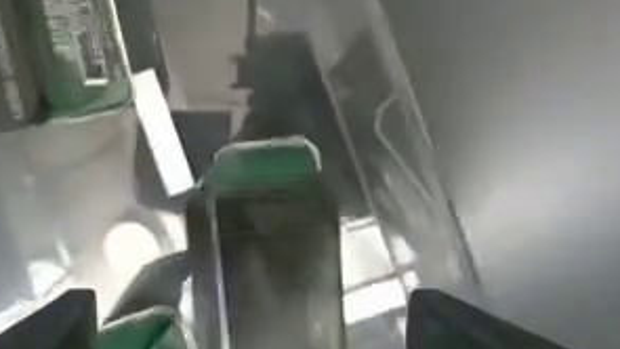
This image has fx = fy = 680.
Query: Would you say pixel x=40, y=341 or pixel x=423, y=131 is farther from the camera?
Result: Pixel x=423, y=131.
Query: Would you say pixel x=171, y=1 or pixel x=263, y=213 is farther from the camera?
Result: Pixel x=171, y=1.
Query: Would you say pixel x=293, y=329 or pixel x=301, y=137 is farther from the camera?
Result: Pixel x=301, y=137.
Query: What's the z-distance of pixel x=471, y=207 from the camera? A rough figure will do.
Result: 228 mm.
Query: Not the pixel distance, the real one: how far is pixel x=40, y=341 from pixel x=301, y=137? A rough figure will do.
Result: 150 mm.
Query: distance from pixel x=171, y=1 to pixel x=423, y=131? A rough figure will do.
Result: 90 mm.
